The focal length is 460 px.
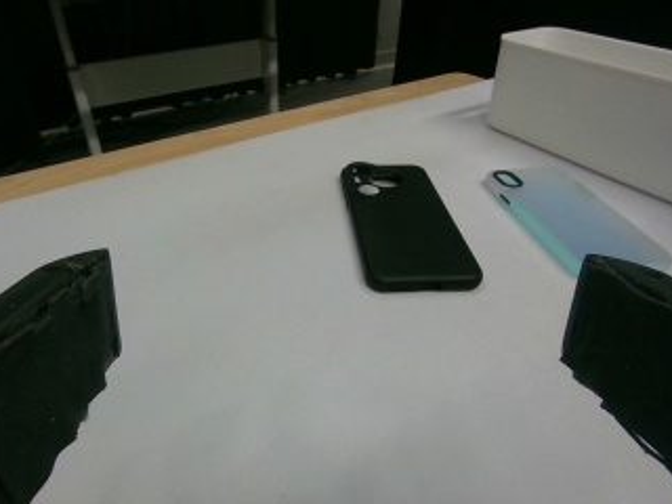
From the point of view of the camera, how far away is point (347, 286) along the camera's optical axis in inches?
11.85

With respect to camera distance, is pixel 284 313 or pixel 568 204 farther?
pixel 568 204

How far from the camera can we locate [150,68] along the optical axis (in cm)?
159.5

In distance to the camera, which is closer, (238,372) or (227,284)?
(238,372)

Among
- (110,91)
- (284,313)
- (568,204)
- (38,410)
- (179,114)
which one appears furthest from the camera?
(179,114)

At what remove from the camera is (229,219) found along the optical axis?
35.6 cm

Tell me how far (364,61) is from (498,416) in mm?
2781

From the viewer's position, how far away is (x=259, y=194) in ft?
1.28

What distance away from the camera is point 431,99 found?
604 millimetres

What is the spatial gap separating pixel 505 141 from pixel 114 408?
45.0 centimetres

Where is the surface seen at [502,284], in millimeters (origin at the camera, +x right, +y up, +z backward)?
(111, -22, -314)

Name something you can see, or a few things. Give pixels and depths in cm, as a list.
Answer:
- iridescent pastel phone case (576, 221): 36.8 cm
- long white tray (620, 108): 40.9 cm
- black phone case (410, 223): 34.8 cm

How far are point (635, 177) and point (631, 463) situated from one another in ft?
0.95

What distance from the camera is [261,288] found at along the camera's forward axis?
0.965ft

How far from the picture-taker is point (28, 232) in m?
0.33

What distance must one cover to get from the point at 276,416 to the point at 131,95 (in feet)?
5.58

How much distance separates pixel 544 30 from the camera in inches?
20.57

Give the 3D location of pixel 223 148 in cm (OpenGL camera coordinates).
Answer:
(-11.5, 10.7, -46.0)
